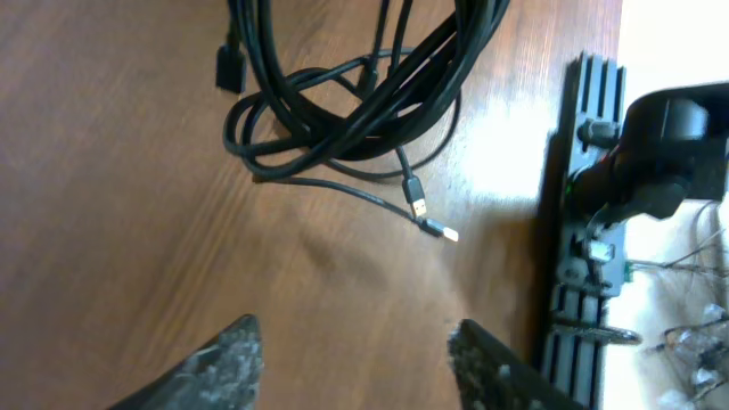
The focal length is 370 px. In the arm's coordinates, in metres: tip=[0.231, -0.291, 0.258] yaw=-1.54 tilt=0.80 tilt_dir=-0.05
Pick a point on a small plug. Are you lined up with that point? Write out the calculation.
Small plug: at (411, 183)
Going straight down, the gripper lands at: (341, 335)
Gap right in the image ≈ 0.072 m
Gap up in the image ≈ 0.156 m
Image right, in the arm's axes = (cos(yaw), sin(yaw)) = (cos(-1.54), sin(-1.54)) = (0.031, -1.000)
Image up, in the arm's axes = (-sin(yaw), cos(yaw)) = (1.000, 0.031)
Move = gap right × image right + gap up × image up = 0.072 × (0.031, -1.000) + 0.156 × (1.000, 0.031) = (0.158, -0.067) m
New position = tip + move = (0.231, -0.291) + (0.158, -0.067) = (0.389, -0.358) m
Distance to move = √(0.158² + (-0.067)²) = 0.172 m
Lined up (within 0.02 m)? 0.172 ≥ 0.02, so no
